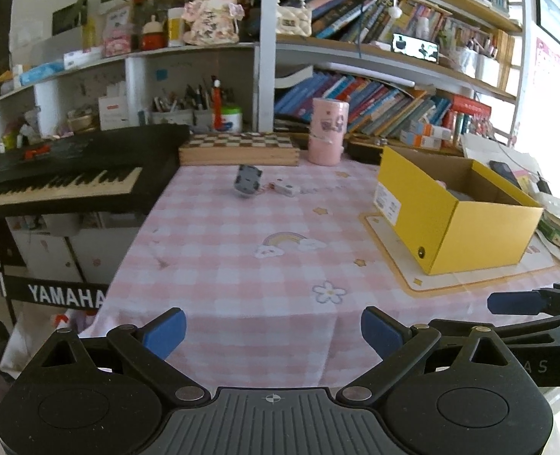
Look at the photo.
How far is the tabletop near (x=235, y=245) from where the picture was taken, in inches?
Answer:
15.2
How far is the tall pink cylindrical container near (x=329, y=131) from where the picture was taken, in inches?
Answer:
25.1
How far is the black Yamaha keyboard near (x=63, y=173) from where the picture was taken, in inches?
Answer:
22.3
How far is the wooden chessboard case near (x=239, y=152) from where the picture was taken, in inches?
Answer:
25.0
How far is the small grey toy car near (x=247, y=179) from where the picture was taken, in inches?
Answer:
19.3
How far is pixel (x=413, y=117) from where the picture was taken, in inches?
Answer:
32.7
